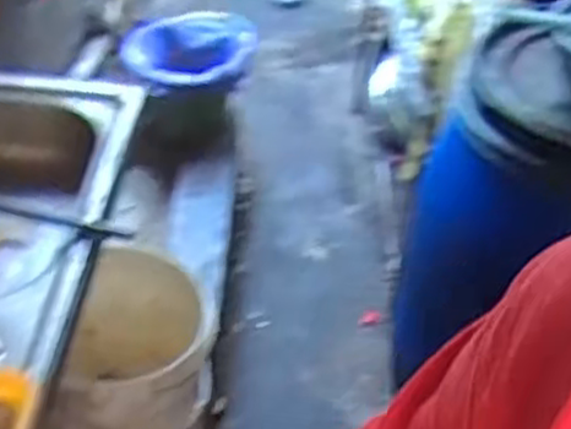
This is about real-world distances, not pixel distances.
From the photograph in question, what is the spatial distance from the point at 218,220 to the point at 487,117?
849 mm

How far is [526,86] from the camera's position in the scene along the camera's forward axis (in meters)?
1.293

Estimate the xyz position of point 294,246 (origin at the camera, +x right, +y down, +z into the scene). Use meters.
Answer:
(0.021, 0.081, 2.185)

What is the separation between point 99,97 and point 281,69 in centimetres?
169.5

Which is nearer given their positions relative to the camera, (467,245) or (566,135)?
(566,135)

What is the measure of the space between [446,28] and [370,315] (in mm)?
657

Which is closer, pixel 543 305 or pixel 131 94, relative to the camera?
pixel 543 305

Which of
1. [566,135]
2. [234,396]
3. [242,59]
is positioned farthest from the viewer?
[242,59]

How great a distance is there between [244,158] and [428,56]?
66.4cm

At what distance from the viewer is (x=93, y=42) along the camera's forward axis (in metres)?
2.837

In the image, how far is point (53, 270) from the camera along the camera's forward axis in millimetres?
996

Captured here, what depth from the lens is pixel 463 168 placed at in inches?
48.70

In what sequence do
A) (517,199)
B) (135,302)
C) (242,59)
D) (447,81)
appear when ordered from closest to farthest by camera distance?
1. (517,199)
2. (135,302)
3. (447,81)
4. (242,59)

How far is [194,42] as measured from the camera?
2.272 m

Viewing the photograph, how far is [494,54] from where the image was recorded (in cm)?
133.7

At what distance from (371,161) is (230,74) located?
61.5cm

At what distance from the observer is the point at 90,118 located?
127.8cm

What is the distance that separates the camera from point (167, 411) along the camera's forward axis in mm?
1347

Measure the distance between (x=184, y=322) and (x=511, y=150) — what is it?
0.621 meters

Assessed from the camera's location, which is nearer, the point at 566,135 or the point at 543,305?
the point at 543,305

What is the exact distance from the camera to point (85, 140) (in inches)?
51.35

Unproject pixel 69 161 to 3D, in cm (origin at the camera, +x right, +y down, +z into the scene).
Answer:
(-33.1, -8.1, 133.1)

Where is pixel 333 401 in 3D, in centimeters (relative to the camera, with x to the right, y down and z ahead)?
(9.9, 38.5, 180.7)
